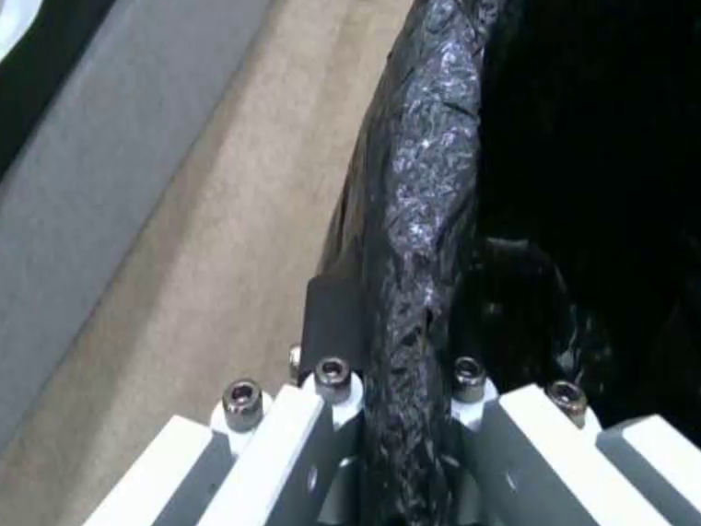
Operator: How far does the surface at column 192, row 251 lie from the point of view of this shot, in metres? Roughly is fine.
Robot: approximately 0.54 m
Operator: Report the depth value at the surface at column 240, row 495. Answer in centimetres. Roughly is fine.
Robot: approximately 7 cm
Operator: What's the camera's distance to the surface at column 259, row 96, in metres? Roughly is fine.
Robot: approximately 0.63 m
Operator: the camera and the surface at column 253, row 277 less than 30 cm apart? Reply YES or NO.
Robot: NO
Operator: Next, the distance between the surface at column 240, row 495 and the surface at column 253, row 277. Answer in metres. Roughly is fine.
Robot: approximately 0.46 m
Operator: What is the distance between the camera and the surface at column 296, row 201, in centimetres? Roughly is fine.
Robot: approximately 56 cm
